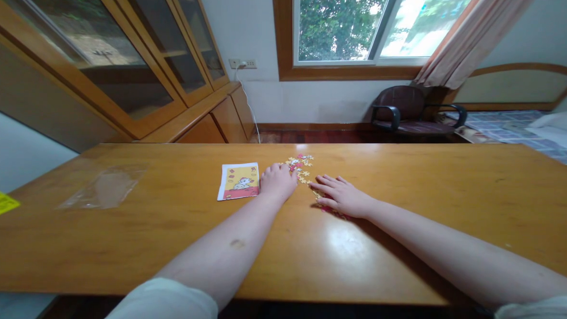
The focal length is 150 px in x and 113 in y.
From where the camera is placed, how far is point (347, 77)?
4.525 feet

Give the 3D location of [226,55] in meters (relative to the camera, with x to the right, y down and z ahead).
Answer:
(-0.497, -1.220, 1.281)

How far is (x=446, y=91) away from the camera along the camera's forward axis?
1315 mm

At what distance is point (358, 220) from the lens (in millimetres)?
329

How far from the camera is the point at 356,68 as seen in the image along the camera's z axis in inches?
51.21

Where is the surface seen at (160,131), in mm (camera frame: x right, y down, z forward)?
(-563, -174, 706)

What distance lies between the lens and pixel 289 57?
1.239 metres

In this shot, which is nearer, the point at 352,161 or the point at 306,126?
the point at 352,161

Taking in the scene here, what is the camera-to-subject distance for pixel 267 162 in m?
0.499

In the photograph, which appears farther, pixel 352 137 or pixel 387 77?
pixel 352 137

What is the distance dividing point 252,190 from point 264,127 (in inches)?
63.56

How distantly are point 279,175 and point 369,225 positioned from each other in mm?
239

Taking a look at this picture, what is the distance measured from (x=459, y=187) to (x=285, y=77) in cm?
161.3

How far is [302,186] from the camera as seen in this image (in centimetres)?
42.3

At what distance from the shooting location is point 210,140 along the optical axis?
0.944 meters

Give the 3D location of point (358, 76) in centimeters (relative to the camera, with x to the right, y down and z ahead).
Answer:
(72.5, -106.7, 136.9)

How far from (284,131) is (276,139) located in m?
0.185

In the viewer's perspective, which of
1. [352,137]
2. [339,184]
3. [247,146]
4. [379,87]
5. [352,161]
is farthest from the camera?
[352,137]

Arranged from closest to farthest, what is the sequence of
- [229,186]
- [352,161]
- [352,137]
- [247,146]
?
[229,186]
[352,161]
[247,146]
[352,137]

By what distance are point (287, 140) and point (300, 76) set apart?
0.895m

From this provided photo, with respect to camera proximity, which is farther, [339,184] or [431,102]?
[431,102]

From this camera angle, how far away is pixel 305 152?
1.749 ft

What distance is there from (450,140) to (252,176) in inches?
79.32
